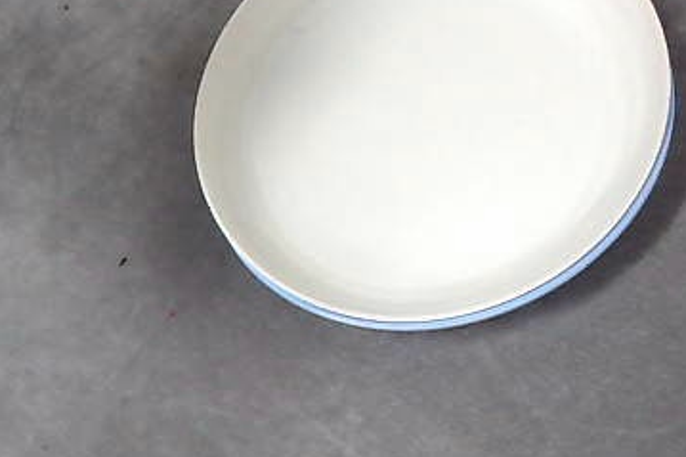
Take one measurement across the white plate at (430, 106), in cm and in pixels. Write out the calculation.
True size ~ 19.9 cm
Edge pixels: (204, 191), (664, 38)
Size in pixels = sqrt((664 - 204)**2 + (191 - 38)**2) = 485 px
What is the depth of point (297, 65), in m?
0.423
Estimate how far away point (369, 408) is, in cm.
36.1
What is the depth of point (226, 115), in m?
0.412
